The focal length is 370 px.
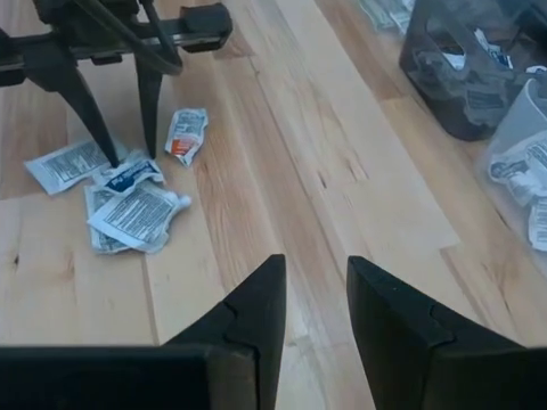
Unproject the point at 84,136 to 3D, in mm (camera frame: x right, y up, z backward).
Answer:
(-147, 54, -290)

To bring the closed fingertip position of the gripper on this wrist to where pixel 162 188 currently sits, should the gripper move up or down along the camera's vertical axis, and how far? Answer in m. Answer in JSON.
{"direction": "up", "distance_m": 0.031}

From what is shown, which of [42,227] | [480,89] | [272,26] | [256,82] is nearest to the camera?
[42,227]

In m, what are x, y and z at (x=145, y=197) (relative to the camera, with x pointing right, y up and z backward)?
(-0.089, 0.005, -0.260)

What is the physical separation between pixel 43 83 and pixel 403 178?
0.267 m

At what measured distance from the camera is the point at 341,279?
0.813 ft

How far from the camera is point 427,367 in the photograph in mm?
59

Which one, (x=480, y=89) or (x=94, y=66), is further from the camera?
(x=94, y=66)

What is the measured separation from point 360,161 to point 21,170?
0.256 meters

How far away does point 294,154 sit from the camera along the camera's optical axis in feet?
0.982

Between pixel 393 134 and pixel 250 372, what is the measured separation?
0.300 m

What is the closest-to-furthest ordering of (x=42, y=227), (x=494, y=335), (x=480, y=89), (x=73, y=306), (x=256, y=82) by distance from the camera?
1. (x=494, y=335)
2. (x=73, y=306)
3. (x=42, y=227)
4. (x=480, y=89)
5. (x=256, y=82)

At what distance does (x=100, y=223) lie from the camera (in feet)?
0.804

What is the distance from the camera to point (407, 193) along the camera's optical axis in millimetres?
289

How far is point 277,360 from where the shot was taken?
84 mm

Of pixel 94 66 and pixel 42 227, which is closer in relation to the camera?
pixel 42 227

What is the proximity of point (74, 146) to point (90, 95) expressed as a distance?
49 mm

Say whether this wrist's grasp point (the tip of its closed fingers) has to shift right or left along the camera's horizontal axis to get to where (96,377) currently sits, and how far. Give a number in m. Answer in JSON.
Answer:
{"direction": "left", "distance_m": 0.030}

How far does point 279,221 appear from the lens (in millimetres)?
267

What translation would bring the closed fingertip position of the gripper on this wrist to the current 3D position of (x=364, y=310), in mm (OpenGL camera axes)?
(9, -6, 21)

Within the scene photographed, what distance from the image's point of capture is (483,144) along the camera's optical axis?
0.322 metres

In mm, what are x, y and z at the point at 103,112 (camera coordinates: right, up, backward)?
(-139, 76, -305)

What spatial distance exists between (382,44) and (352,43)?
3.2cm

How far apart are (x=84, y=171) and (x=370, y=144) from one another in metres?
0.225

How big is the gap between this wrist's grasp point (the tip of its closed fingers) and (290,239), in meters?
0.151

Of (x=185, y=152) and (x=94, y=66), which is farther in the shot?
(x=94, y=66)

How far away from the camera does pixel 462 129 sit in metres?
0.315
